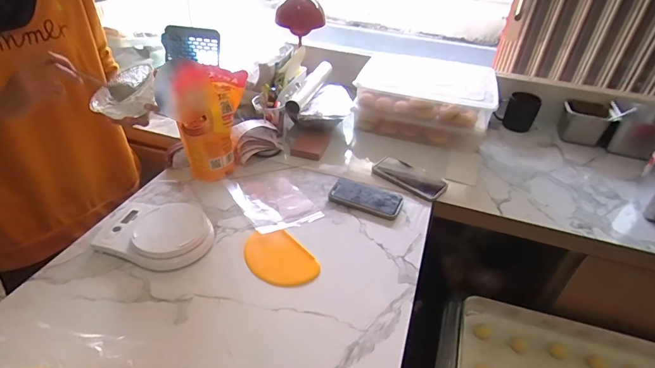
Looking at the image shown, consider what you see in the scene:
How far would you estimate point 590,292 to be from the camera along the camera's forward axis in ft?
2.691

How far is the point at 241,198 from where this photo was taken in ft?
2.640

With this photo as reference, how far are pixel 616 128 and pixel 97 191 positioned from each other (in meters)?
1.249

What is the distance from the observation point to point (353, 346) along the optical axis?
555 millimetres

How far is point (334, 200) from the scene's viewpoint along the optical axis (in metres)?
0.813

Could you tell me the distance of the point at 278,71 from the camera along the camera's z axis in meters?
1.038

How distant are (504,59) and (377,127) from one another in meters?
1.537

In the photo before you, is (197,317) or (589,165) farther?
(589,165)

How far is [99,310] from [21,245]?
0.305 meters

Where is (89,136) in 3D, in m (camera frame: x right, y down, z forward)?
(-0.487, -0.098, 0.774)

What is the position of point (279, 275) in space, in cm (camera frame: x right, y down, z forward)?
(-8.3, 15.7, 64.9)

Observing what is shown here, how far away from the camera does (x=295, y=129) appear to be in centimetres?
106.8

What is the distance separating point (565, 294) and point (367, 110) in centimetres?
65.2

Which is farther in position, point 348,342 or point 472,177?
point 472,177

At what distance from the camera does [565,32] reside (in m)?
1.890

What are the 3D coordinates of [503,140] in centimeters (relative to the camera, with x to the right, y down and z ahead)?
(48.7, -12.0, 104.6)

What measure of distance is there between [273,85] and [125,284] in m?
0.617

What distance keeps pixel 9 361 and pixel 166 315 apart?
0.613ft

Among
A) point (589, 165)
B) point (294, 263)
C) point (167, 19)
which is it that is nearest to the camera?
point (294, 263)

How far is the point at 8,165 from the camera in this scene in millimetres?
676

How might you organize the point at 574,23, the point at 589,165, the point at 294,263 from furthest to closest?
the point at 574,23
the point at 589,165
the point at 294,263

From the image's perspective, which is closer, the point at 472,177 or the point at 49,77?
the point at 49,77

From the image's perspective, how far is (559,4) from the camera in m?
1.851
